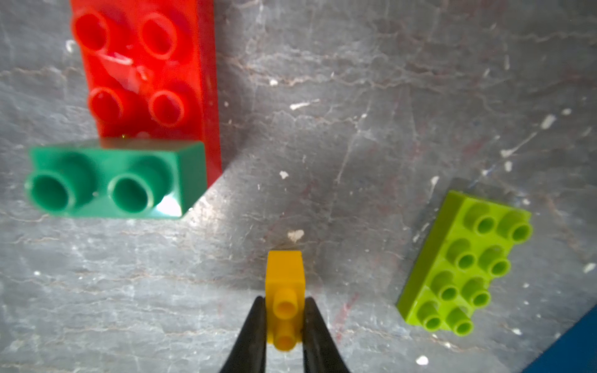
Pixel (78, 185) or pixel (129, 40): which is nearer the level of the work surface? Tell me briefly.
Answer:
Of pixel (78, 185) and pixel (129, 40), pixel (129, 40) is lower.
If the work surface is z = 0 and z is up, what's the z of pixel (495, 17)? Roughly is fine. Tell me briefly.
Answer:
Pixel (495, 17) is 0 cm above the work surface.
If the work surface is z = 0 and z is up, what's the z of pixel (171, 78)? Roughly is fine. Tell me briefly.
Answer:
Pixel (171, 78) is 2 cm above the work surface.
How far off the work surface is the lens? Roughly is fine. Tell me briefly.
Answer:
The camera is 9 cm above the work surface.
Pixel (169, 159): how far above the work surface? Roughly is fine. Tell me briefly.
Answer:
Pixel (169, 159) is 4 cm above the work surface.
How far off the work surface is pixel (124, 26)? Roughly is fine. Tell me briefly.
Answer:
Relative to the work surface, the height of pixel (124, 26) is 2 cm.
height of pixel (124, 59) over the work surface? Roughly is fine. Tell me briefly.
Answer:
Pixel (124, 59) is 2 cm above the work surface.
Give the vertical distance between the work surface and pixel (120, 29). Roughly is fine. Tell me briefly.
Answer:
Pixel (120, 29) is 2 cm above the work surface.
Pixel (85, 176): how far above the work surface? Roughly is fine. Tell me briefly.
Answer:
Relative to the work surface, the height of pixel (85, 176) is 4 cm.
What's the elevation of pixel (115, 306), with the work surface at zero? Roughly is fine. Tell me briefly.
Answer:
Relative to the work surface, the height of pixel (115, 306) is 0 cm.
